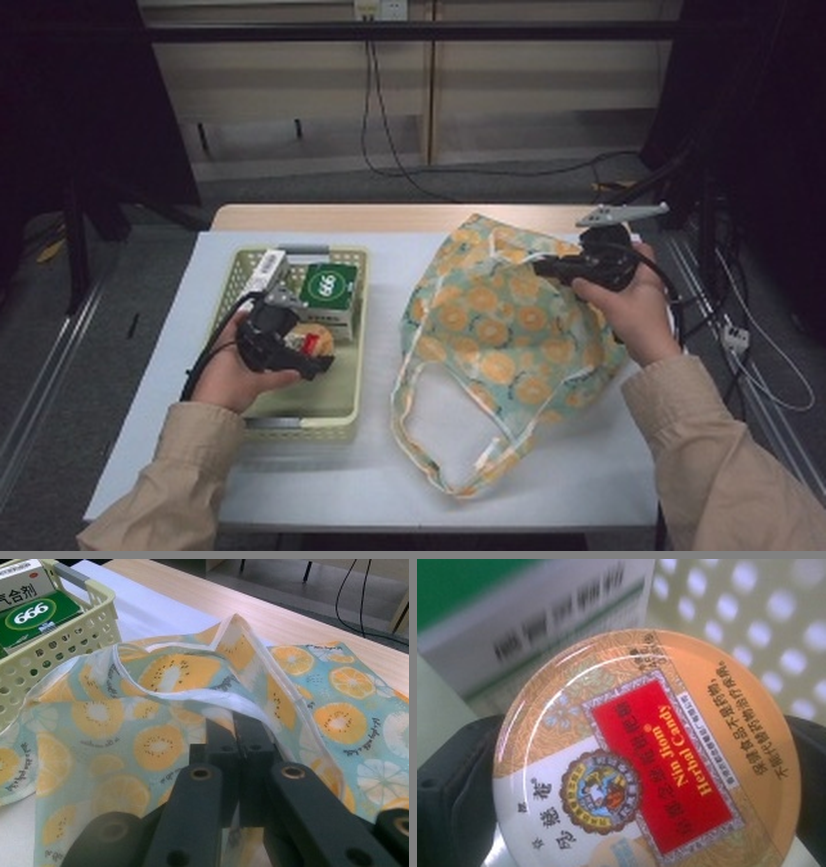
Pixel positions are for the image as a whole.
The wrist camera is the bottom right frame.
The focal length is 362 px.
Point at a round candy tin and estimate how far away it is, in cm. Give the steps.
Position in the image: (649, 779)
Edge pixels: (496, 771), (798, 771)
Span in pixels = 798 - 496 = 302 px
Real span ≈ 6.0 cm
Distance = focal length · real span / span in pixels = 362 · 6.0 / 302 = 7.2 cm
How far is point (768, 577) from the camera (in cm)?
11.0
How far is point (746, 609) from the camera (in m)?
0.125
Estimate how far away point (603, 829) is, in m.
0.068
